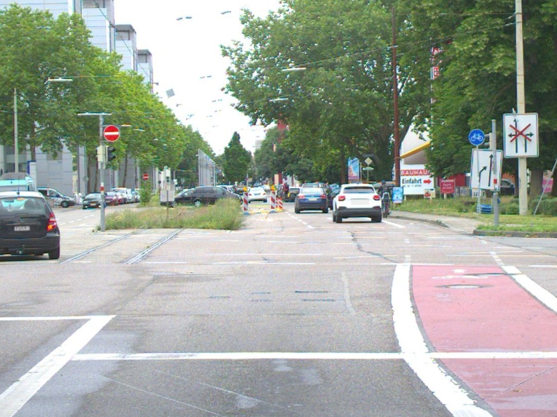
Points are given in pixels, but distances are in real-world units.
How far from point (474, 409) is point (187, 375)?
9.93 feet

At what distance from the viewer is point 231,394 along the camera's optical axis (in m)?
13.0

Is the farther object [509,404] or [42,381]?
[42,381]

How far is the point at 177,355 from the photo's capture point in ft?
52.2

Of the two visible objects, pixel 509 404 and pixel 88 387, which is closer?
pixel 509 404

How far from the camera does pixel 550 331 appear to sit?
59.8 ft

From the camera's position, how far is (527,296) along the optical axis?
23.8 meters

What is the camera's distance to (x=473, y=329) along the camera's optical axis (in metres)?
18.5

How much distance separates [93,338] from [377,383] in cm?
478

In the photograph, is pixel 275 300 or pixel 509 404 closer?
pixel 509 404

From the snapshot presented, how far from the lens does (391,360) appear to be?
50.8 feet

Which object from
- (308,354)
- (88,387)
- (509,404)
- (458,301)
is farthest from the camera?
(458,301)

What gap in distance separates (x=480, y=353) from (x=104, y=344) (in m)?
3.72

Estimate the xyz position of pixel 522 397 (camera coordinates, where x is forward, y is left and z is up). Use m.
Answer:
(12.60, -1.76, -1.36)

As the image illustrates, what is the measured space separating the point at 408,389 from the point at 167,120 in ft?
169

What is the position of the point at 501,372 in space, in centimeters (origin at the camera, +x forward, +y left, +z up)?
(1449, -185, -136)

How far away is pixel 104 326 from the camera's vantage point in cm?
1920

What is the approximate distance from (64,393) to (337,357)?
329 cm

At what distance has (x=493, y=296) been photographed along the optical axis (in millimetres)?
24049

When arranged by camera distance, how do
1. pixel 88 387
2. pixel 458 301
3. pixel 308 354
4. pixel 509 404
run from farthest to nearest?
pixel 458 301 → pixel 308 354 → pixel 88 387 → pixel 509 404

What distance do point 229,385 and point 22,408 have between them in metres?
1.91

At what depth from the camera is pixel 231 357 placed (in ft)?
51.8

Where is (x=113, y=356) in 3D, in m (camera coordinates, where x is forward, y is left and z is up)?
(15.95, 1.51, -1.35)
